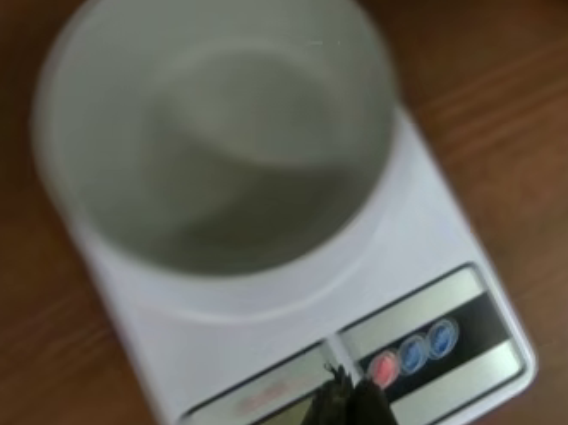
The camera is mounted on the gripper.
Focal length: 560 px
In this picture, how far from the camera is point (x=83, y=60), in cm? 20.9 centimetres
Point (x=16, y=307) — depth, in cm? 27.7 centimetres
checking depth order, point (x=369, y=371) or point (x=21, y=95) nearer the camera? point (x=369, y=371)
